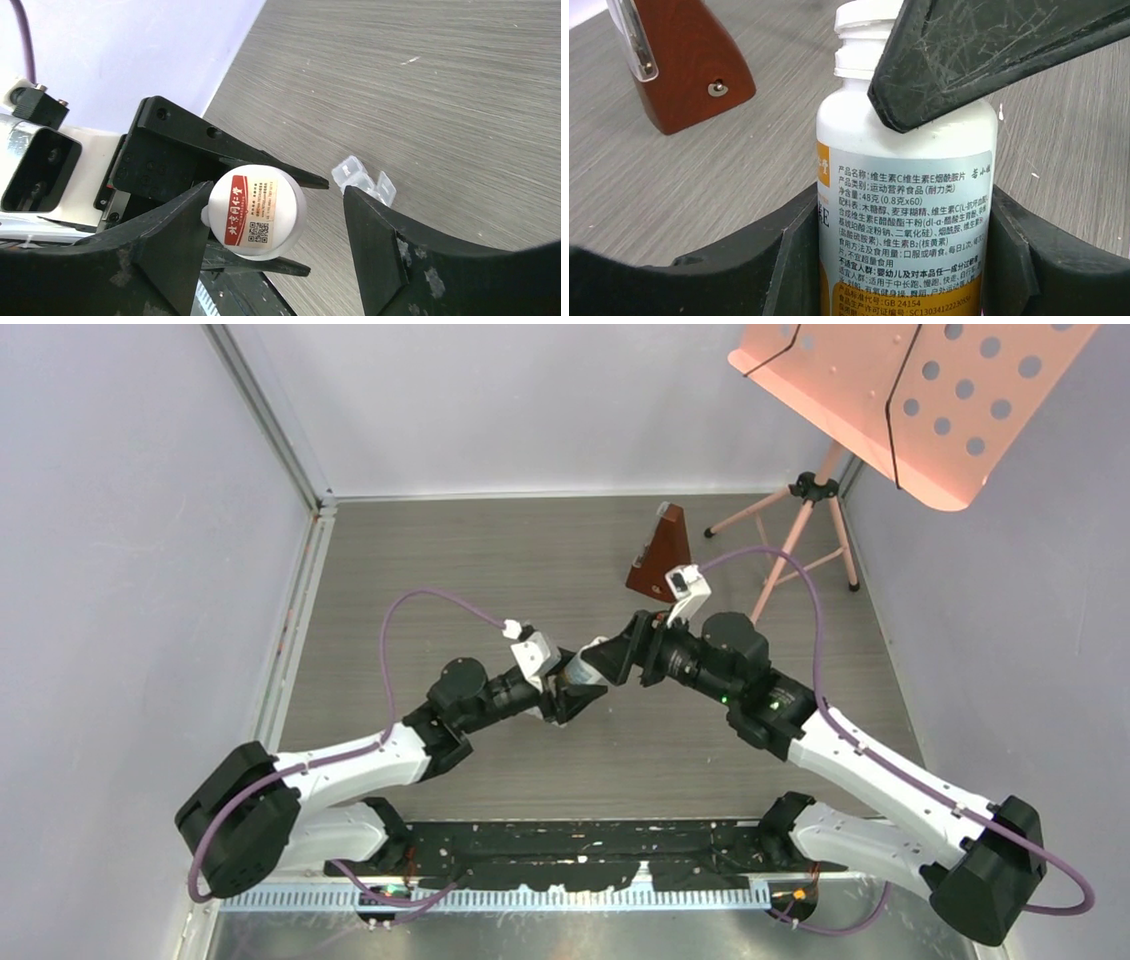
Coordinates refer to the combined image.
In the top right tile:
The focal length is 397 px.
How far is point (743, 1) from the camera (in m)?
0.57
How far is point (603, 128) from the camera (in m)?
0.41
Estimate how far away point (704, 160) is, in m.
0.39
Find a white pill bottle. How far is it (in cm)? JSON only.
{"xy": [907, 220], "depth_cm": 9.5}
